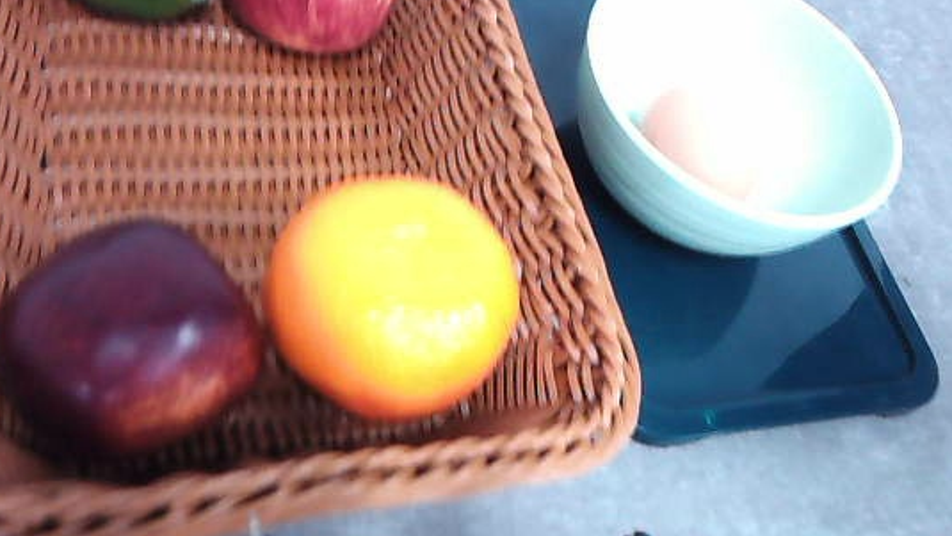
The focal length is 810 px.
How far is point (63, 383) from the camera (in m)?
0.20
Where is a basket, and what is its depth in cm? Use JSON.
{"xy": [38, 121], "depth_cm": 27.8}
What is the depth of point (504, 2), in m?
0.30
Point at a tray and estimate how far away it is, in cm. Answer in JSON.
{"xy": [798, 335], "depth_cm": 35.1}
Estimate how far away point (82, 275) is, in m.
0.20
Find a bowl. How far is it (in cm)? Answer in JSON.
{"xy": [675, 24], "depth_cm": 36.7}
